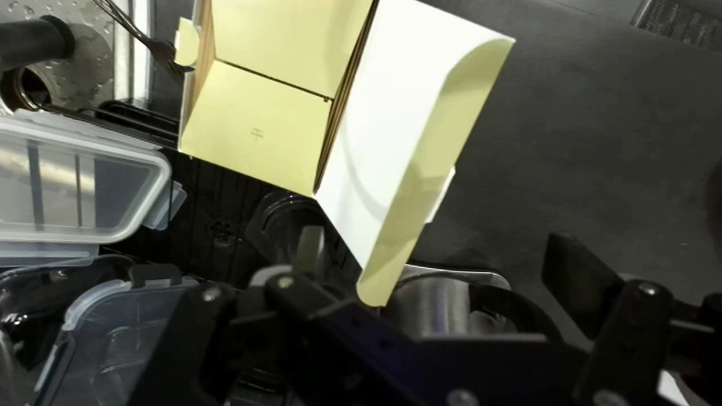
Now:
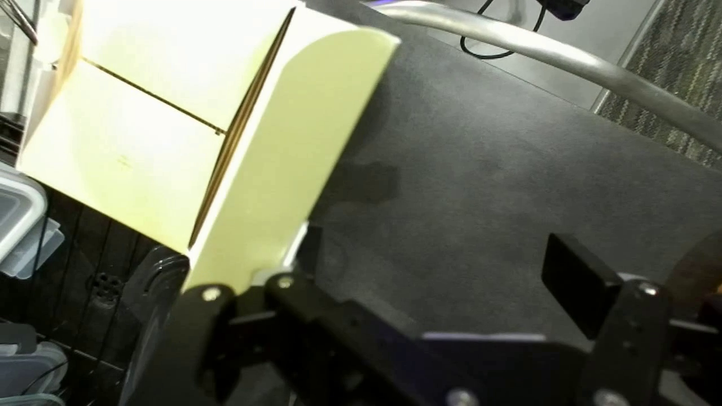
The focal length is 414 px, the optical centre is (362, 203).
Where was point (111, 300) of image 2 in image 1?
[226, 240]
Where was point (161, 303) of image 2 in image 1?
[279, 239]
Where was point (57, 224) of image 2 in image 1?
[180, 185]
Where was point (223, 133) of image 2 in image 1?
[330, 100]
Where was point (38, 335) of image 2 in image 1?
[179, 271]
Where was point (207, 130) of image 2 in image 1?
[317, 99]
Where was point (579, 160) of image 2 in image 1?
[619, 73]
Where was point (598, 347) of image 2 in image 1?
on the gripper
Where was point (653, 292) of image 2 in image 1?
on the gripper
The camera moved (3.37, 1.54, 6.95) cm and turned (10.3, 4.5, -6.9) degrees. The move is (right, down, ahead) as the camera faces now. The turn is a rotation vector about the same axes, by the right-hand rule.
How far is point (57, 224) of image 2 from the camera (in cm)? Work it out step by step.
In image 1: (180, 185)
Lens distortion: small
Without the rotation = (180, 185) rotated by (-10.3, -4.5, 6.9) degrees = (138, 236)
Parallax in x = 138 − 57 = 81 px
Pixels from centre = 138 − 362 = -224 px
Depth = (focal length × move right − pixels from centre × move ahead) / parallax = (414 × 3.37 − (-224) × 6.95) / 81 = (1395.18 − (-1556.8)) / 81 = 2951.98 / 81 = 36.4 cm
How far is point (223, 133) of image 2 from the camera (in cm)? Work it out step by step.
In image 1: (330, 100)
Lens distortion: small
Without the rotation = (330, 100) rotated by (-10.3, -4.5, 6.9) degrees = (306, 171)
Parallax in x = 306 − 223 = 83 px
Pixels from centre = 306 − 362 = -56 px
Depth = (focal length × move right − pixels from centre × move ahead) / parallax = (414 × 3.37 − (-56) × 6.95) / 83 = (1395.18 − (-389.2)) / 83 = 1784.38 / 83 = 21.5 cm
